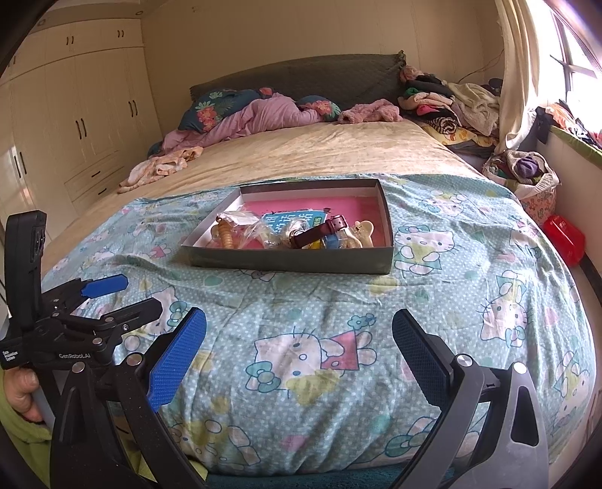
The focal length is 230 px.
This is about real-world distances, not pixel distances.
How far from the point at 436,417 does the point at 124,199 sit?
1213mm

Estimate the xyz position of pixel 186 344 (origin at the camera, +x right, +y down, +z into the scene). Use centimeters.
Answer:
(-5.1, 4.4, 8.8)

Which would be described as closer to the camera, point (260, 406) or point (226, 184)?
point (260, 406)

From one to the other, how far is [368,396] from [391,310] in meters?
0.10

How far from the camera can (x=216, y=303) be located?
0.914 feet

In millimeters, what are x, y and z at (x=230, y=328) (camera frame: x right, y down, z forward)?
(-78, 92, 244)

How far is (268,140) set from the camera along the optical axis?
1164 millimetres

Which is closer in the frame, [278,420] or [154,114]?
[278,420]

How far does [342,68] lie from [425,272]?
208.2 cm

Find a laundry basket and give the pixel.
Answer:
(526, 176)

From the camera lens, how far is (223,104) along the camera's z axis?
1331 millimetres

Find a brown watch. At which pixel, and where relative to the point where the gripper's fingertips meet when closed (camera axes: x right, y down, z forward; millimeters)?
[318, 231], offset (20, -54, 128)

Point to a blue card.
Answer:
(289, 218)

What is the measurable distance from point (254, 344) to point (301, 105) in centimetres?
165.2

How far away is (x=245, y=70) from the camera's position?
5.861 ft

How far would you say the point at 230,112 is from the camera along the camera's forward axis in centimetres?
137.4

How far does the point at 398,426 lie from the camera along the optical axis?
13.4cm

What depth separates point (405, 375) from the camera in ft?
0.54

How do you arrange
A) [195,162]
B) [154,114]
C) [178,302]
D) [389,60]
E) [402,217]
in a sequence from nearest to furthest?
[178,302], [402,217], [195,162], [389,60], [154,114]

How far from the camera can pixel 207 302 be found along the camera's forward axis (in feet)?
0.92
